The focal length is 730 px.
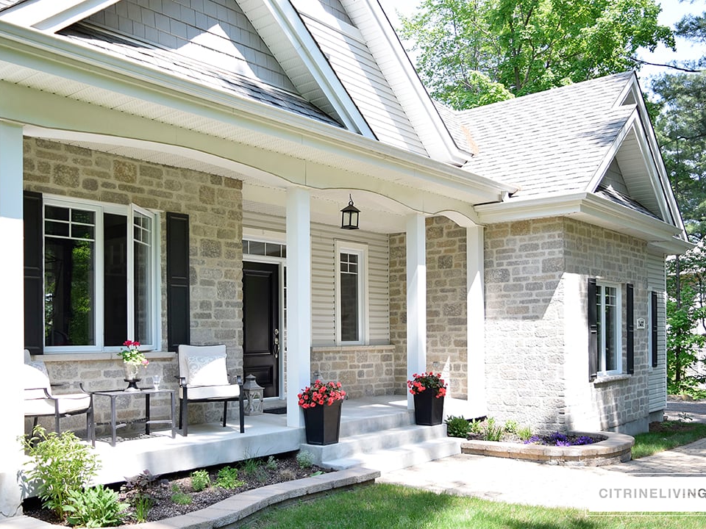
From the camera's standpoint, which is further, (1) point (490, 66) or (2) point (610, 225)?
(1) point (490, 66)

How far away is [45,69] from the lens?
5097 mm

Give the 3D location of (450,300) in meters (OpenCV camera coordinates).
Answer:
(1.50, 0.55, 11.26)

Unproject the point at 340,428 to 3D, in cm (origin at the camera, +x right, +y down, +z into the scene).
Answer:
(-14, 188, 834)

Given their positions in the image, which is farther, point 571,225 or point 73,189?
point 571,225

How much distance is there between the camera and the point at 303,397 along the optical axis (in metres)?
7.55

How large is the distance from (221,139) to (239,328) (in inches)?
106

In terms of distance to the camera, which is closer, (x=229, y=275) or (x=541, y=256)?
(x=229, y=275)

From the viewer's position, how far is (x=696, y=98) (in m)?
16.0

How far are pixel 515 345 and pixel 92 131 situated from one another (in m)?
6.73

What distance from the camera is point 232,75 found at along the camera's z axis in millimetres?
8014

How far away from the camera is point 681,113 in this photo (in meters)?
19.3

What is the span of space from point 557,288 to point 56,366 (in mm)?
6485

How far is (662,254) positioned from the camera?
14.5m

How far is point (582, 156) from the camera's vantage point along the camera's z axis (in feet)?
35.3

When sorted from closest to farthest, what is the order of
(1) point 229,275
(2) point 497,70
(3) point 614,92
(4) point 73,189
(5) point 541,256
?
(4) point 73,189
(1) point 229,275
(5) point 541,256
(3) point 614,92
(2) point 497,70

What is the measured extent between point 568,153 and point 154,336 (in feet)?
22.1

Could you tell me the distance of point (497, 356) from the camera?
10.5 metres

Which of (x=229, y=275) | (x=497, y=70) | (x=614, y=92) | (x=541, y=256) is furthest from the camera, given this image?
(x=497, y=70)

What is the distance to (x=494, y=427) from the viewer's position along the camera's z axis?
32.4ft

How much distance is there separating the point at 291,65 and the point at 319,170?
159cm

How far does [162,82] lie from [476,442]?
585 centimetres

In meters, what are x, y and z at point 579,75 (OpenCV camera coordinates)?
(6.90, -5.76, 22.22)
